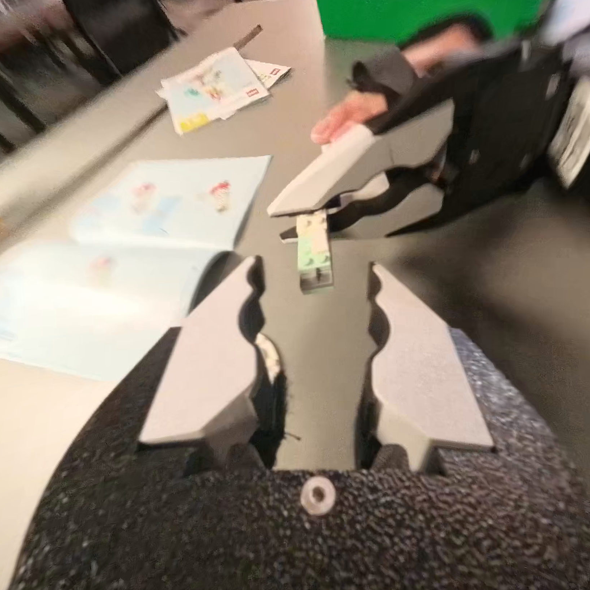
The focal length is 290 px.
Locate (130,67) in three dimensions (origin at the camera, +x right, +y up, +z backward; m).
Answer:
(-0.916, 1.283, -1.699)

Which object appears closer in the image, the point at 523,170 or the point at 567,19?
the point at 523,170

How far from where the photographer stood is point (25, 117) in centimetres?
178.6

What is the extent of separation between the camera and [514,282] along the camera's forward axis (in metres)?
0.179

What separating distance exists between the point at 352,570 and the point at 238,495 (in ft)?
0.068

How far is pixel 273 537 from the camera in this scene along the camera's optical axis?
4.5 cm

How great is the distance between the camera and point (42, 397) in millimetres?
216

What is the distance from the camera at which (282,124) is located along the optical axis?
0.340 meters

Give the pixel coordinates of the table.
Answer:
[456,321]

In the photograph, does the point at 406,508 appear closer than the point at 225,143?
Yes

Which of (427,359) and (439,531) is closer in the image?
(439,531)

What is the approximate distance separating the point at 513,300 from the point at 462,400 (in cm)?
14.5

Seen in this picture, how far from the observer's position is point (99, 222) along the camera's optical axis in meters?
0.298

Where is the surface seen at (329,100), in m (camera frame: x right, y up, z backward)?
(0.043, 0.234, -0.346)

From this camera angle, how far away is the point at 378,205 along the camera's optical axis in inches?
6.89

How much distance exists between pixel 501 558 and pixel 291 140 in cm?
34.8

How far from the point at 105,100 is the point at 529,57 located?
592 mm

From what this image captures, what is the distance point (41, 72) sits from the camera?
3432 millimetres
